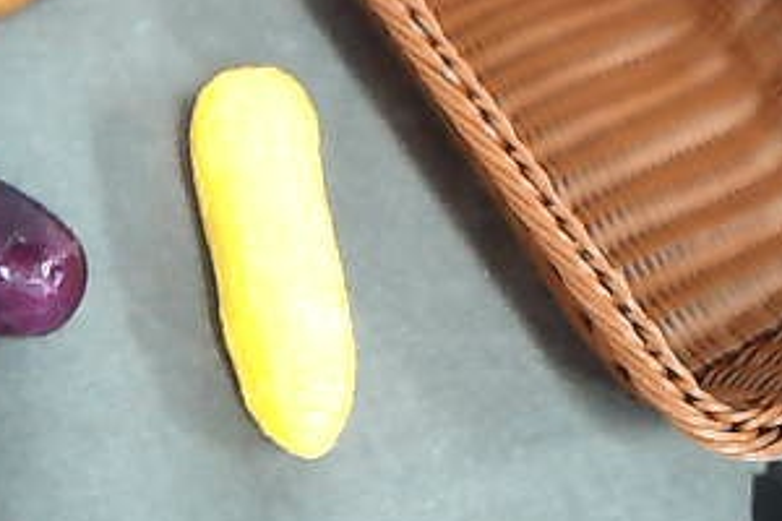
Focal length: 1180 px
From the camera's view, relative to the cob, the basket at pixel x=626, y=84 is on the right.
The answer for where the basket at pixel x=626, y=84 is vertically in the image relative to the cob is up.
